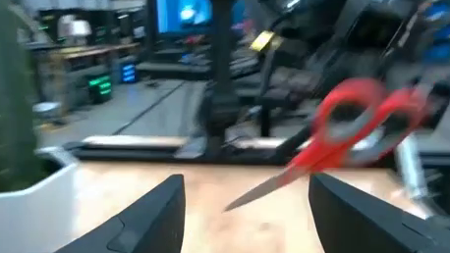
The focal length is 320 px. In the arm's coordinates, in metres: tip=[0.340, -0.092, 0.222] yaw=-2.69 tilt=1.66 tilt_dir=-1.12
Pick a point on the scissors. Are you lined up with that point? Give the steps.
Scissors: at (351, 129)
Where the gripper would land, going straight down: below the image
Gap right in the image ~ 0.088 m
Gap up in the image ~ 0.121 m
Image right, in the arm's axes = (cos(yaw), sin(yaw)) = (cos(-2.69), sin(-2.69)) = (-0.900, -0.436)
Image up, in the arm's axes = (-sin(yaw), cos(yaw)) = (0.436, -0.900)
Move = gap right * image right + gap up * image up = 0.088 * (-0.900, -0.436) + 0.121 * (0.436, -0.900) = (-0.026, -0.147) m
Target = tip + move = (0.340, -0.092) + (-0.026, -0.147) = (0.314, -0.239) m
Length of the move = sqrt((-0.026)**2 + (-0.147)**2) = 0.149 m
Lined up (within 0.02 m)? 0.149 >= 0.02, so no
